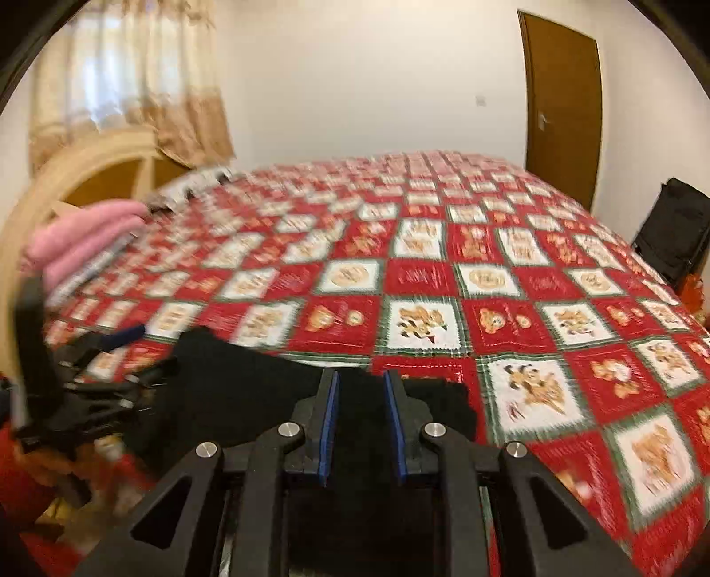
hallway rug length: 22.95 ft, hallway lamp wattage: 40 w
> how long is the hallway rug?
22.95 ft
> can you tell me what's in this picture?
a bedroom with a big bed under a red and white patchwork-style cover with cartoon bears, a crumpled black cloth on it, black gripper parts in front, and a curtained window and brown door behind.
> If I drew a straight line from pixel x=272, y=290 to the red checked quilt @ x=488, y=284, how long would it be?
12 inches.
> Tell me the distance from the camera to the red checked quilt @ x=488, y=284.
13 inches.
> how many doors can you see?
just one
